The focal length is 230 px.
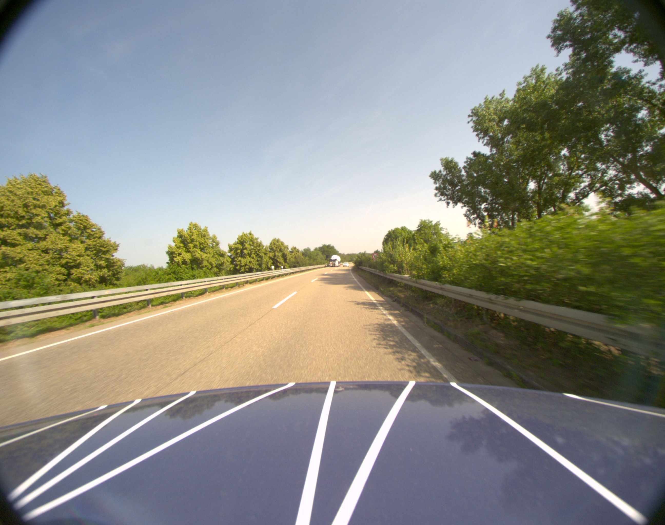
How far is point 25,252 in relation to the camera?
46.0ft

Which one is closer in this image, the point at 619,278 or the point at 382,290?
the point at 619,278

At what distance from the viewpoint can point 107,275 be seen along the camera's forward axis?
17.4 meters

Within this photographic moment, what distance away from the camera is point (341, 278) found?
23.6 meters

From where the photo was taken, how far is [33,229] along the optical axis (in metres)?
16.0

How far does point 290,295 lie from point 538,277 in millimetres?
10434

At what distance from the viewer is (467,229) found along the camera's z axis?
5701mm

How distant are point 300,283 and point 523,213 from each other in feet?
92.5

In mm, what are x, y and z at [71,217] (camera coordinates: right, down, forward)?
(-19904, -3581, 17689)

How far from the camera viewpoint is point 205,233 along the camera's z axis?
30.0 m

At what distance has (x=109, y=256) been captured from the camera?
677 inches

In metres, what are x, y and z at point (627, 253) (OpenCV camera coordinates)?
(2.91, -0.11, 2.31)

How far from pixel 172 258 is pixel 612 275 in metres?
34.7

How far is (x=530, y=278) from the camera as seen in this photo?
289 cm

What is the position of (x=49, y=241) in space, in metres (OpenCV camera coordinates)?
(-17.88, -1.47, 14.71)

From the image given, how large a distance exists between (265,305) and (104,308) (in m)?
4.88

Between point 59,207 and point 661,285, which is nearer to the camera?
point 661,285

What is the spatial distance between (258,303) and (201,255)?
70.7 feet

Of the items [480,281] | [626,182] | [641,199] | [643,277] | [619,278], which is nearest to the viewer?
[643,277]

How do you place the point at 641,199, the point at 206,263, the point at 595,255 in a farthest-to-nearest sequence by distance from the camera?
the point at 206,263 > the point at 641,199 > the point at 595,255

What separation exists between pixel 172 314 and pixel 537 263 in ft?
33.1

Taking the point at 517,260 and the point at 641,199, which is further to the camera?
the point at 641,199

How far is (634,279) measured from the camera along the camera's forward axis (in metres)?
2.24
